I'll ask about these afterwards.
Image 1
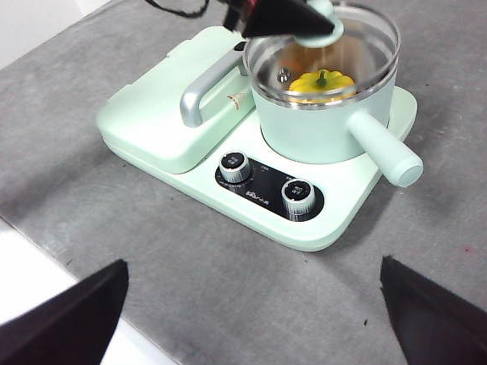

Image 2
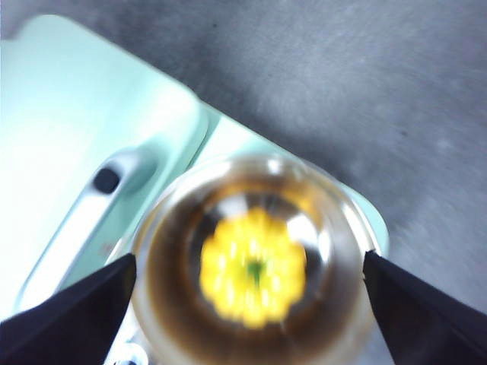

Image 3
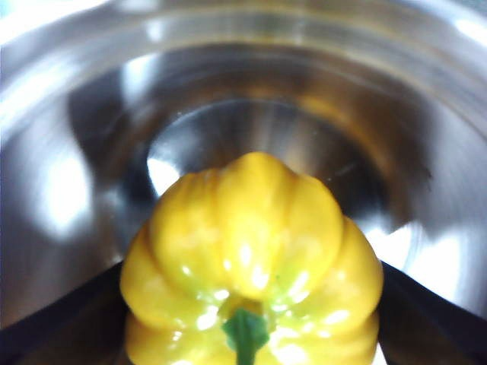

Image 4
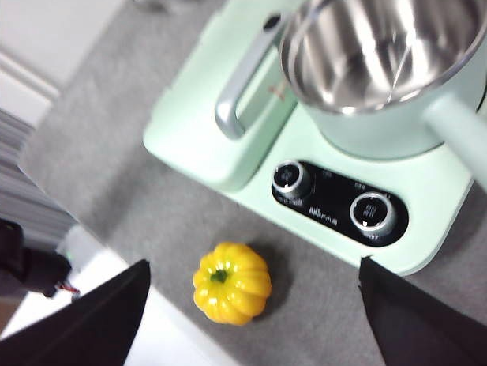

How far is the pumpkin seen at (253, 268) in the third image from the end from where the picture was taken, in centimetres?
23.6 cm
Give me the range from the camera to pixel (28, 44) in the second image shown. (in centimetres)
26.8 cm
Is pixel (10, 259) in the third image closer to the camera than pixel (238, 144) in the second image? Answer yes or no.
Yes
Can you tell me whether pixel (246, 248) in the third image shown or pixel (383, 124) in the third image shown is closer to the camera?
Pixel (246, 248) in the third image shown
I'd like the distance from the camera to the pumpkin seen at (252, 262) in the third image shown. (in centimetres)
8.6 cm
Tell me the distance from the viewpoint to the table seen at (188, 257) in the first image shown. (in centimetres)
44.7 cm
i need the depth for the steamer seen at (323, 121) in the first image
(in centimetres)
37.4 cm
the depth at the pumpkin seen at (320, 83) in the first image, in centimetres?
42.3 cm
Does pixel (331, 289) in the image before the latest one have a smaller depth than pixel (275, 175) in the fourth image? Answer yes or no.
Yes
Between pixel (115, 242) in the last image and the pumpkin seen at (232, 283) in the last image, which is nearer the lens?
The pumpkin seen at (232, 283) in the last image
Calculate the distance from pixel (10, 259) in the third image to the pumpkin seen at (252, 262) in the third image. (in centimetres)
10.1 cm
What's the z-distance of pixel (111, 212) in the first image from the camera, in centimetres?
51.5 cm
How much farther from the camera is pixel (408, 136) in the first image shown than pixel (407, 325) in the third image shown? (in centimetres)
40.7 cm
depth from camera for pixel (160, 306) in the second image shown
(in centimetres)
21.7 cm
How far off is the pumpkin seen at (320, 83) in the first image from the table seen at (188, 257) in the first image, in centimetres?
24.8 cm
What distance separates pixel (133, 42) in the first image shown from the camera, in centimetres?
80.4 cm
